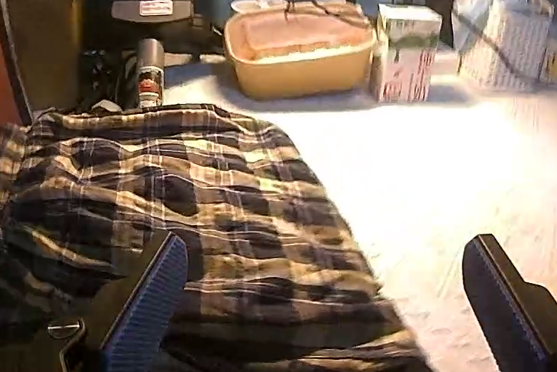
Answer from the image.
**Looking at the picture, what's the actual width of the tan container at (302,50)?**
154 mm

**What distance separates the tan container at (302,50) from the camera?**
450 mm

